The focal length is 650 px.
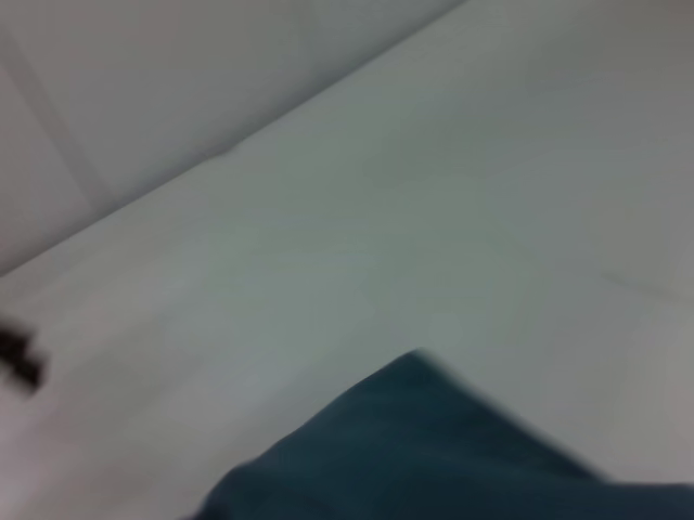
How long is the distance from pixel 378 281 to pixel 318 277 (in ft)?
0.211

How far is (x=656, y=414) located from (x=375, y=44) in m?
0.802

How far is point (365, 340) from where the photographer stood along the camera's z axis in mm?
490

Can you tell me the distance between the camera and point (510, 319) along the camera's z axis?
0.470 metres

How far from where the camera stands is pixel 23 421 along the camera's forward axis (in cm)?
53.9

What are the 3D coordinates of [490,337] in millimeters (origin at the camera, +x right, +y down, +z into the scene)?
(96, 53, 461)

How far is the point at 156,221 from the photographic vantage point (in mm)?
775

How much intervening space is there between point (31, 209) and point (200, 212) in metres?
0.206

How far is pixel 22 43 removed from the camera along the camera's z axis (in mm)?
723

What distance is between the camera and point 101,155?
0.819m

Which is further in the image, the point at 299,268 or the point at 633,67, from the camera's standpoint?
the point at 633,67

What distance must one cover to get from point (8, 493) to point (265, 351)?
0.208 meters

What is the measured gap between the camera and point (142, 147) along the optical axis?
2.787 ft

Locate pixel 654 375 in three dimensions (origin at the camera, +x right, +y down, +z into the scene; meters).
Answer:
(0.180, 0.068, 0.397)

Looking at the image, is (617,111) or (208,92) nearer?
(617,111)

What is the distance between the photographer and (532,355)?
436 mm

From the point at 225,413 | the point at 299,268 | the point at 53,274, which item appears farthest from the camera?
the point at 53,274

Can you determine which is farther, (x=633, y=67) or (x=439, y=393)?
(x=633, y=67)

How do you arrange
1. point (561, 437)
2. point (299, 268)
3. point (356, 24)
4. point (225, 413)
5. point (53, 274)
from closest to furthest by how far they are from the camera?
point (561, 437)
point (225, 413)
point (299, 268)
point (53, 274)
point (356, 24)

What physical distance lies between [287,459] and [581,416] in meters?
0.181

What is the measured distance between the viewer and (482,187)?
2.055 ft

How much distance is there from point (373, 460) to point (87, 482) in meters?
0.210

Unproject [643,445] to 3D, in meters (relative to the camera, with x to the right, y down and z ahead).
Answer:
(0.157, 0.101, 0.361)
